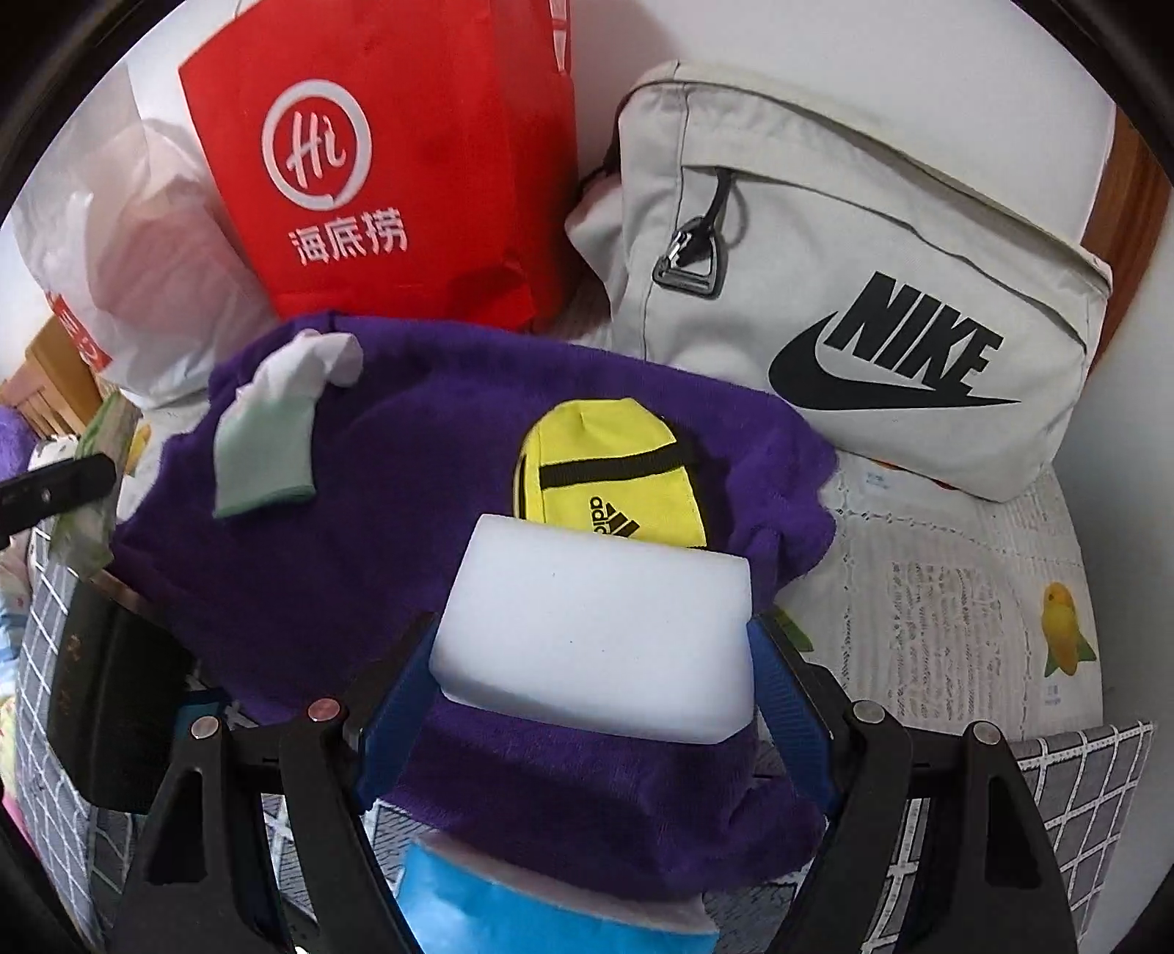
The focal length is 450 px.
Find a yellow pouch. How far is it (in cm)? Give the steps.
Location: (596, 465)
Edge pixels: (522, 450), (690, 478)
Size in pixels = √((690 − 522)² + (478 − 450)²) = 170 px
Real size ≈ 7.0 cm
Distance = focal length × real size / size in pixels = 450 × 7.0 / 170 = 18.5 cm
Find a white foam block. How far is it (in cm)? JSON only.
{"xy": [560, 627], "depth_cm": 10.7}
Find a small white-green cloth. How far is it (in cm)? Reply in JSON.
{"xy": [266, 428], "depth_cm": 19.6}
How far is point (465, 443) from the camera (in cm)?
22.4
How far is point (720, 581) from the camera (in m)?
0.12
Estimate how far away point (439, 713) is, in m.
0.15
